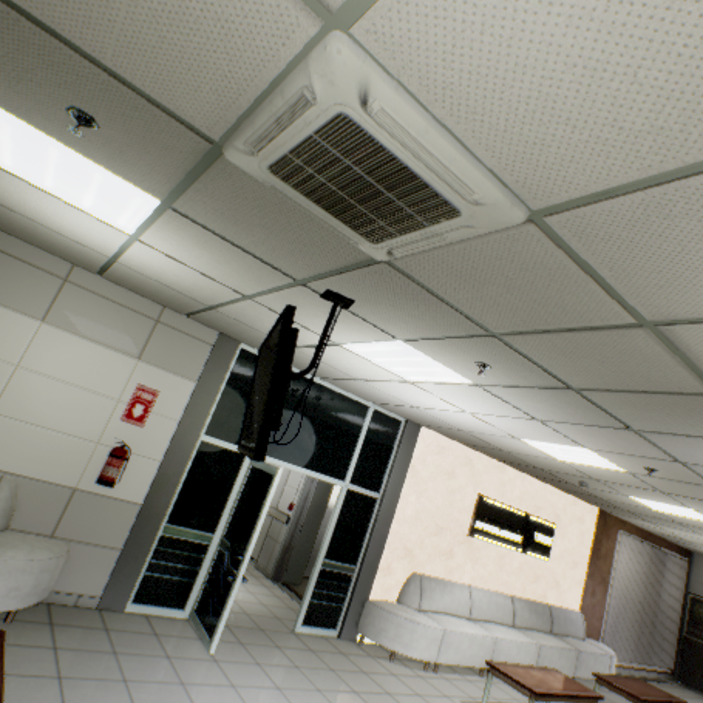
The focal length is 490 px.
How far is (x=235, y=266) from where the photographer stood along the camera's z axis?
148 inches

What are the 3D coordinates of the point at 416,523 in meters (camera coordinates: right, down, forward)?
(1.08, 2.77, 8.02)

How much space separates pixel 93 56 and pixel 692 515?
9.23 m

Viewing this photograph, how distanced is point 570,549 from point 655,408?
8.15 metres

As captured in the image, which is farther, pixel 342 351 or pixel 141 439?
pixel 141 439

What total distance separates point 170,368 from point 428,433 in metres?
4.22

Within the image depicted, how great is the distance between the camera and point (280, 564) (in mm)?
9315

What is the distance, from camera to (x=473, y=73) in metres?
1.40

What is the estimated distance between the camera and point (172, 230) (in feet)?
11.5

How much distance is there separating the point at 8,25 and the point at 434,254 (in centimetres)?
198

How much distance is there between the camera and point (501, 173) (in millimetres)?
1758

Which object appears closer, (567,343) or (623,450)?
(567,343)

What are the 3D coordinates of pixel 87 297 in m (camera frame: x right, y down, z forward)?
(-2.86, -0.60, 5.62)

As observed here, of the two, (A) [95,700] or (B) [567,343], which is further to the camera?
(A) [95,700]

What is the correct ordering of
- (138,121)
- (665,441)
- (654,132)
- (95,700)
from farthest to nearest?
(665,441) → (95,700) → (138,121) → (654,132)

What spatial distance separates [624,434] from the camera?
447 centimetres

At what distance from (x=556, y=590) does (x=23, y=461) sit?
9699mm

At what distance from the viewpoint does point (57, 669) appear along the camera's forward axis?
4.19 meters

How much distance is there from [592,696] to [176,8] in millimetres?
8222

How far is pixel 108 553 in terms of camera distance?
5.69 meters

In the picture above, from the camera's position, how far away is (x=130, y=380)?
583 cm

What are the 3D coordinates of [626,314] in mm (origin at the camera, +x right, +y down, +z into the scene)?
(1385, -188, 2384)

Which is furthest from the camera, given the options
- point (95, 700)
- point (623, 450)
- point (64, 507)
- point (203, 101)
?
point (64, 507)
